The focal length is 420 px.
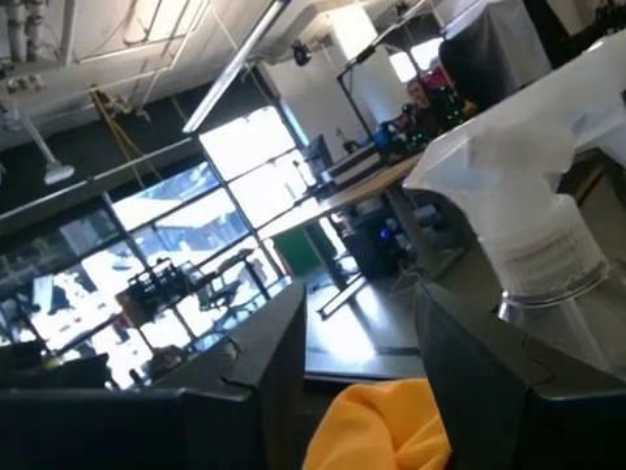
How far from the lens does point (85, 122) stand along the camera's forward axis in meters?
4.954

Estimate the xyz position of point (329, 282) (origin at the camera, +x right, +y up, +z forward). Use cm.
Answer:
(18.9, -53.8, 484.4)

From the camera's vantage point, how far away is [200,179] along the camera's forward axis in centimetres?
547.6

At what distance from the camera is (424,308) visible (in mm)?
98

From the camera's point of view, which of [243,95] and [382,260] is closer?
[382,260]

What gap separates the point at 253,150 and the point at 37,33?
282.5 centimetres

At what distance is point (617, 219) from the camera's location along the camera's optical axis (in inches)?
95.87

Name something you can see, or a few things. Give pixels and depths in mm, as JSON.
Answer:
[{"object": "spray bottle", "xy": [570, 223], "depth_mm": 131}]

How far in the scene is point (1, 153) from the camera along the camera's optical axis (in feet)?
15.283

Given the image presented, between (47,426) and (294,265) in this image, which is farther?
(294,265)

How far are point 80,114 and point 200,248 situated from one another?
6.455 feet

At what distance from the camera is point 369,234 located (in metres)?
3.988

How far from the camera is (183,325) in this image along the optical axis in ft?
15.729

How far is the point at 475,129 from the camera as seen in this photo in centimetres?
13.3

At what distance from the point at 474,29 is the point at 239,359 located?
18.458ft

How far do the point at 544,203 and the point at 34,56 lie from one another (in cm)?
429.3

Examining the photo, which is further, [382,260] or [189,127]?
[189,127]

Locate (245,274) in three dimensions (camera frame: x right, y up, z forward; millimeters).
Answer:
(-840, -500, 5416)
